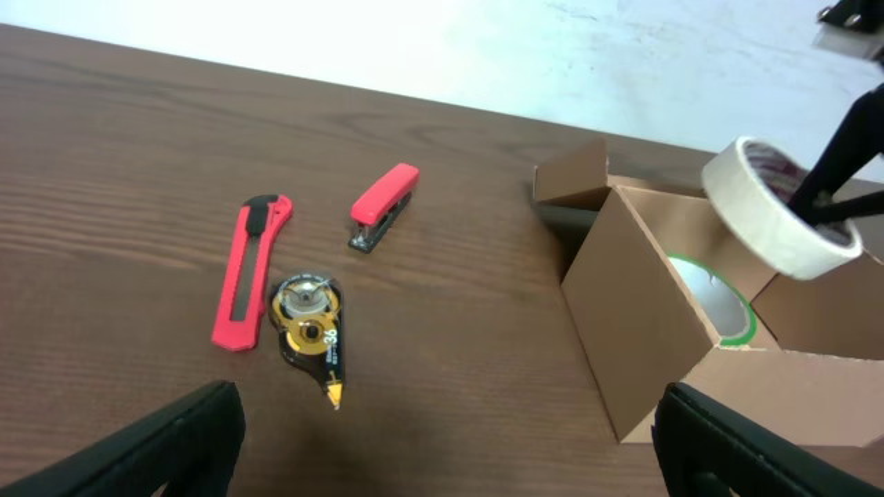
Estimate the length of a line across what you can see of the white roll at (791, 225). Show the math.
Real size ≈ 8.6 cm
Edge pixels: (724, 152), (830, 268)
Apparent size = √((830 - 724)² + (268 - 152)²) = 157 px
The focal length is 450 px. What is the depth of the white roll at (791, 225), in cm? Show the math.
Distance = focal length × real size / apparent size = 450 × 8.6 / 157 = 24.6 cm
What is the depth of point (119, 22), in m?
0.514
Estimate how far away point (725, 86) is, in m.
0.615
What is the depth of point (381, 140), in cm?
49.0
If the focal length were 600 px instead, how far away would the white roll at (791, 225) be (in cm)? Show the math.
Distance = focal length × real size / apparent size = 600 × 8.6 / 157 = 32.9 cm
